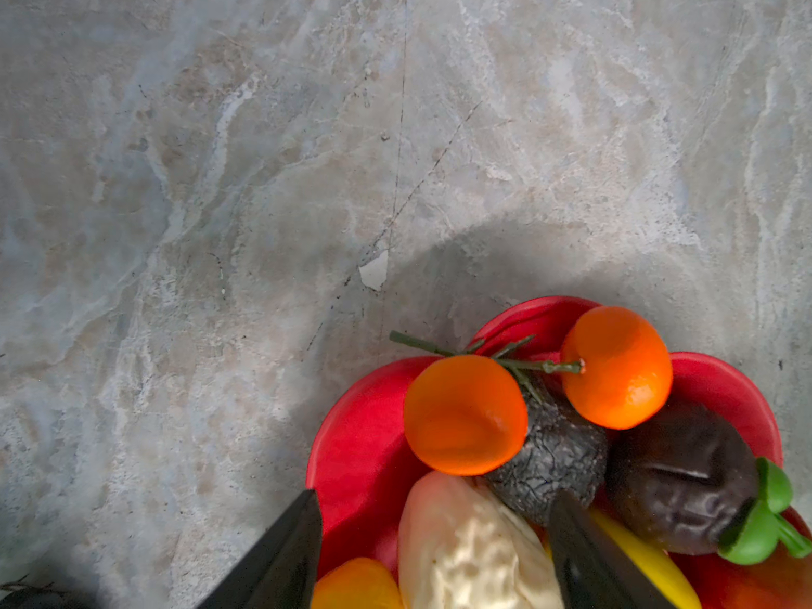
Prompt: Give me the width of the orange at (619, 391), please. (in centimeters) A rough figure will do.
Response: 4 cm or so.

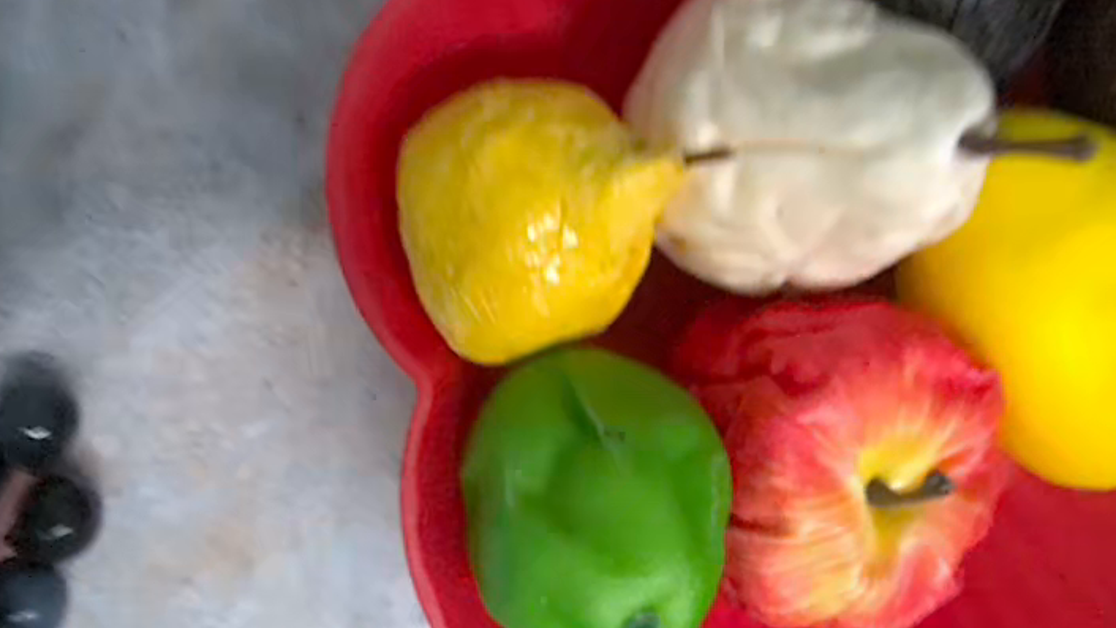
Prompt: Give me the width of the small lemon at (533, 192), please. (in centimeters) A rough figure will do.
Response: 6 cm or so.

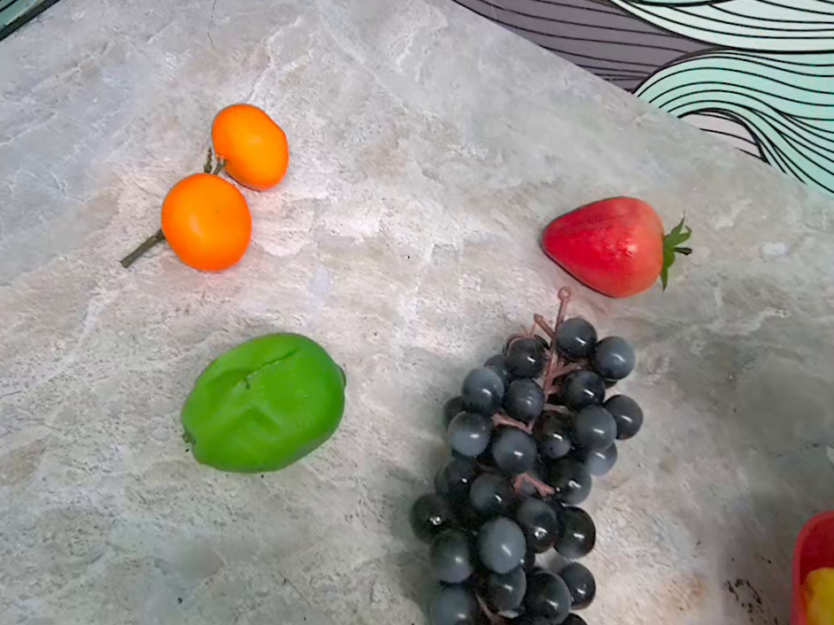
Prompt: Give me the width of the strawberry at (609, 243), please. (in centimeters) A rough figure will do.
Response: 7 cm or so.

